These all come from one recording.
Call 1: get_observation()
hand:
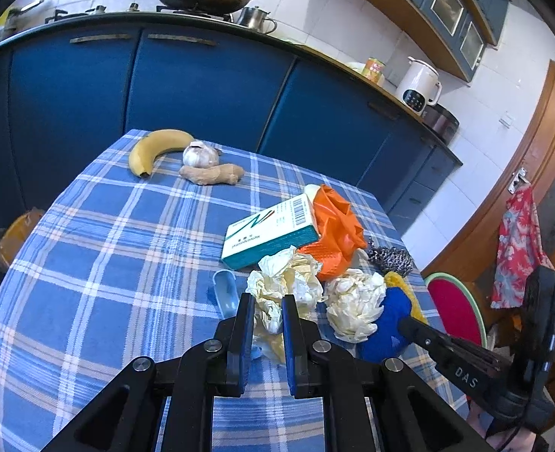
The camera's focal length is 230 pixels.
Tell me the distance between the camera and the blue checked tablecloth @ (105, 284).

Around 151 millimetres

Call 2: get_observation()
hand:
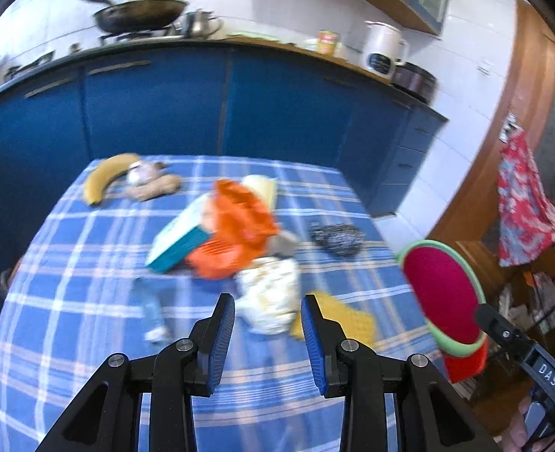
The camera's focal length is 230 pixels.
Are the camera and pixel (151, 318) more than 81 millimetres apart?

Yes

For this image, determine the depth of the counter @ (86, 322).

Around 158 millimetres

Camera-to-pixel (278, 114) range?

Around 652 millimetres

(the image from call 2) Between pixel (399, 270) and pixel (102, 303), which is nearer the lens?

Pixel (102, 303)

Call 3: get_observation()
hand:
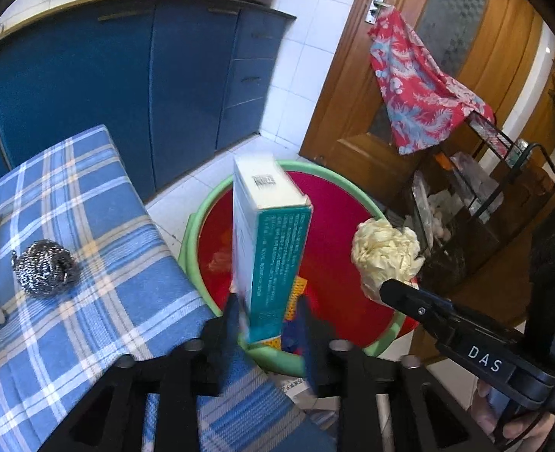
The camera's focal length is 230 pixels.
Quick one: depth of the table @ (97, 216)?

Around 165 millimetres

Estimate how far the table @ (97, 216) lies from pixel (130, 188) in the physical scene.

Around 45 millimetres

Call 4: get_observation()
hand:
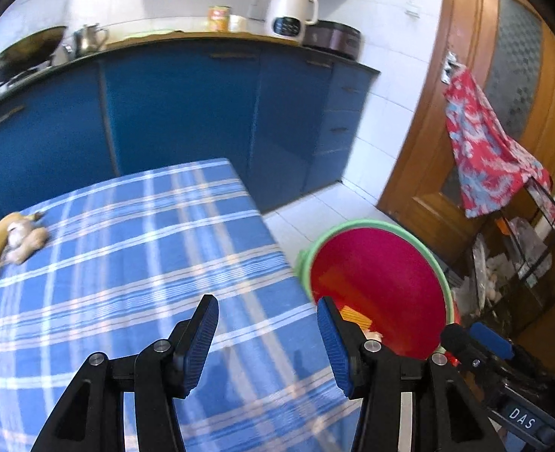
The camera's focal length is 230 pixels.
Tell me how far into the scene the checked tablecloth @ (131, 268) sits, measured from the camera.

Around 221 millimetres

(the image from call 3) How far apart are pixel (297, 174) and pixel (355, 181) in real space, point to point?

Around 1045 millimetres

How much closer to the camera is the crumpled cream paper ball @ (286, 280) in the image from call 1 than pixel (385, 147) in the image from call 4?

1050 millimetres

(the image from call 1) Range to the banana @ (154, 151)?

Around 289 millimetres

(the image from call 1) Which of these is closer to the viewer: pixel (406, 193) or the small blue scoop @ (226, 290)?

The small blue scoop @ (226, 290)

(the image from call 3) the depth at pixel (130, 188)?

Around 197 millimetres

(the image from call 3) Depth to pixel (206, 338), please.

Around 80 millimetres

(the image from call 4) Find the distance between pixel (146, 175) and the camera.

Around 354 millimetres

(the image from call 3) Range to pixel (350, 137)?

Around 1109 millimetres

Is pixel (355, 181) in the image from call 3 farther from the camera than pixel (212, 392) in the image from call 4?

Yes

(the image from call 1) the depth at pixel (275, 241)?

Around 196 millimetres

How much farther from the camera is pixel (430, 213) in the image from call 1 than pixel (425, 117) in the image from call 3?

684 millimetres

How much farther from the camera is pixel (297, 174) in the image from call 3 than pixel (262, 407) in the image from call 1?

170 millimetres

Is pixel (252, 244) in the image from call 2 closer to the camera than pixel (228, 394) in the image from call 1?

No

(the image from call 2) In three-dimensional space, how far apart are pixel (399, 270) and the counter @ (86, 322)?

Around 402 millimetres

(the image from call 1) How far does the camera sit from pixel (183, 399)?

Around 48 millimetres

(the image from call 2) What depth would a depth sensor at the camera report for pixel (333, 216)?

Around 366 millimetres

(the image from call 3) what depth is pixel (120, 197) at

Around 186 millimetres

